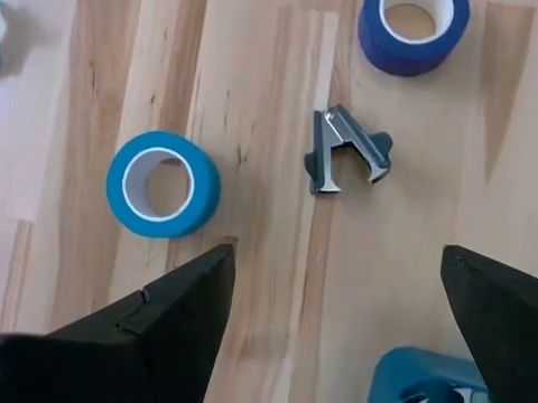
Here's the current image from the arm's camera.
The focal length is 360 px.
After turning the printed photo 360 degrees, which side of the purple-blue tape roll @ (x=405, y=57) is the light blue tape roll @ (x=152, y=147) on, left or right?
left
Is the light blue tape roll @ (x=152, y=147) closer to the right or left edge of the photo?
left
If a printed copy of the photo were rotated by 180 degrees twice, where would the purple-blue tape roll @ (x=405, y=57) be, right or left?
right
